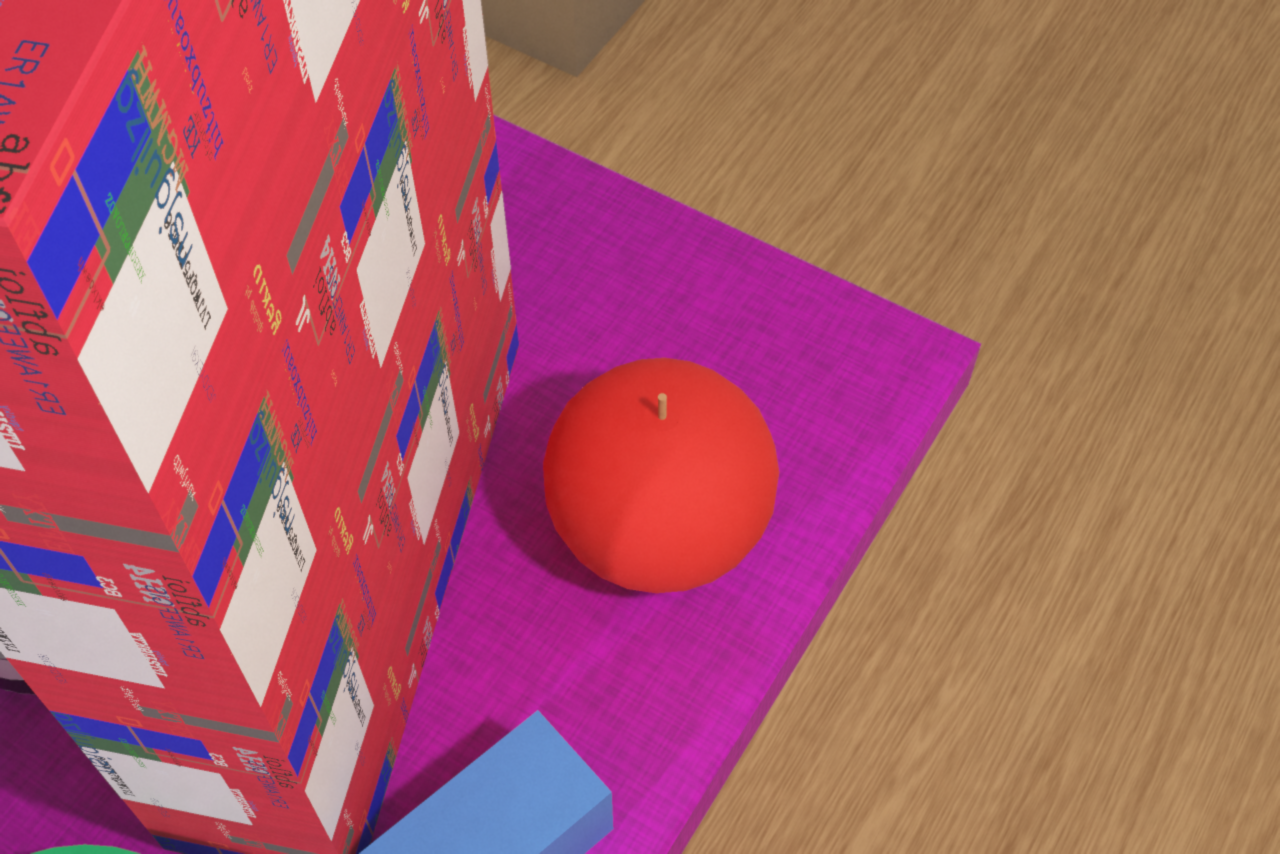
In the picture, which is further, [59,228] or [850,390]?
[850,390]

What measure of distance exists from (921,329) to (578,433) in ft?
0.514

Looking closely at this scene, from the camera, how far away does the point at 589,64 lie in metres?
1.864

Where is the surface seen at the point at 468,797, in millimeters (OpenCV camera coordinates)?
(-48, 103, 435)

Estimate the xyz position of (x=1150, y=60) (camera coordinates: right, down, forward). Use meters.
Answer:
(0.608, -0.437, 1.867)

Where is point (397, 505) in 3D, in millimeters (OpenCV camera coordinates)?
(-66, 21, 425)

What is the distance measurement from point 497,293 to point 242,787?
0.602ft

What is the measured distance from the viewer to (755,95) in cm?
183.7

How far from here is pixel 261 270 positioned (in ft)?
0.968

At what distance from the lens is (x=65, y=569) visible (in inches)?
11.65

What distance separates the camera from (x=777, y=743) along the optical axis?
1407 millimetres

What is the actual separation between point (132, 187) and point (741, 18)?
174.3 centimetres

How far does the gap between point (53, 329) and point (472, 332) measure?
0.259 meters

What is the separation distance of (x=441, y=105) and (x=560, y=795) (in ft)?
0.624

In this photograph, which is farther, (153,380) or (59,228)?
(153,380)

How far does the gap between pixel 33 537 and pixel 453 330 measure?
18.4 cm

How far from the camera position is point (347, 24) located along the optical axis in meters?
0.320

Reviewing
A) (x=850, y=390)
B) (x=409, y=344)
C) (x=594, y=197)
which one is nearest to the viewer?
(x=409, y=344)

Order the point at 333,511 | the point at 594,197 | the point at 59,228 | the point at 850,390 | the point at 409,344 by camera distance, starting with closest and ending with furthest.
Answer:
the point at 59,228
the point at 333,511
the point at 409,344
the point at 850,390
the point at 594,197

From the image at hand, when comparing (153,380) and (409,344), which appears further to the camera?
(409,344)

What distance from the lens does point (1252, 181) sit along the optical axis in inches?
69.49

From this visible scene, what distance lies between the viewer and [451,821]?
43.2cm

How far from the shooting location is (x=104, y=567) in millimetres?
291
